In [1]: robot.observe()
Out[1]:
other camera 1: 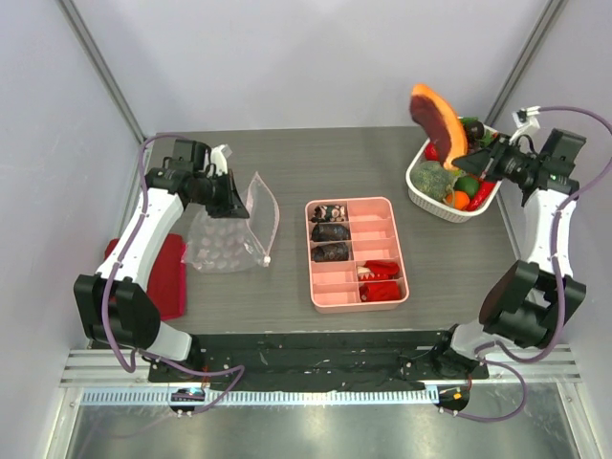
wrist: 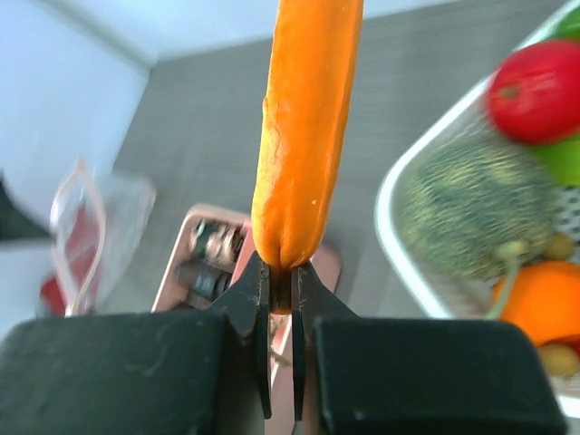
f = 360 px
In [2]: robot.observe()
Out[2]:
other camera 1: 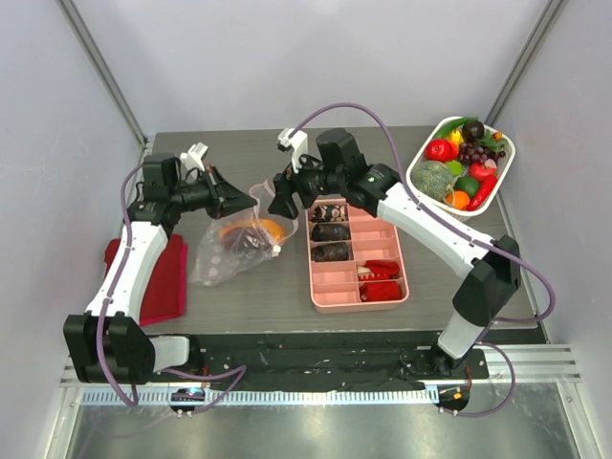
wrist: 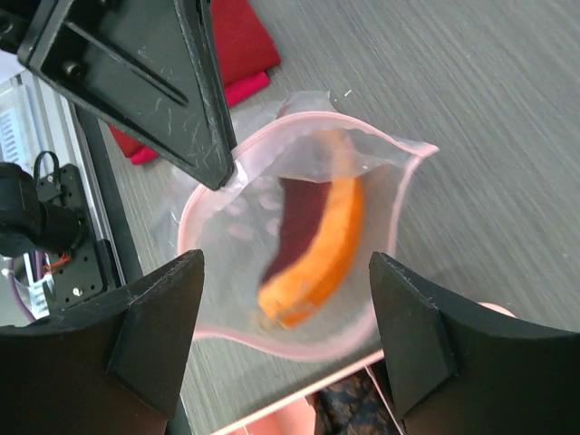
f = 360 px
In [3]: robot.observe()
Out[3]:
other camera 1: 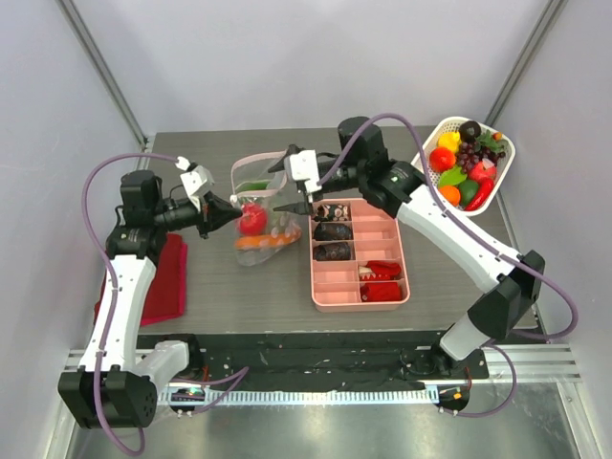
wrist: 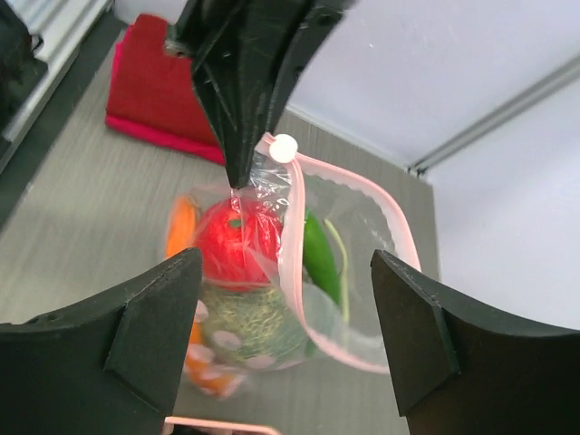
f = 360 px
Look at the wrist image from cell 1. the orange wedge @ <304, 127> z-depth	11.1 cm
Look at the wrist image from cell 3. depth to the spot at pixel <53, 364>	5.8 cm
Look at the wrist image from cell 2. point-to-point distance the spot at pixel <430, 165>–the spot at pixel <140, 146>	36.0 cm
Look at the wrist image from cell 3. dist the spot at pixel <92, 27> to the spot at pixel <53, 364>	65.8 cm
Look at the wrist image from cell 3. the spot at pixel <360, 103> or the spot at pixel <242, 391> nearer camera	the spot at pixel <242, 391>
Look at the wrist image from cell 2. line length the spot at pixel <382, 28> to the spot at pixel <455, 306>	45.6 cm
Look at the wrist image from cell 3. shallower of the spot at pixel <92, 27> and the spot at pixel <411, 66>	the spot at pixel <92, 27>
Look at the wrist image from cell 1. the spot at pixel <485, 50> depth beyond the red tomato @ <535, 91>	15.3 cm
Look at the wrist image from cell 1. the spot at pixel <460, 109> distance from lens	32.0 cm
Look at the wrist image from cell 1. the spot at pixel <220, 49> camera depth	76.7 cm
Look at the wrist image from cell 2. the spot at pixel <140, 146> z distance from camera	46.2 cm
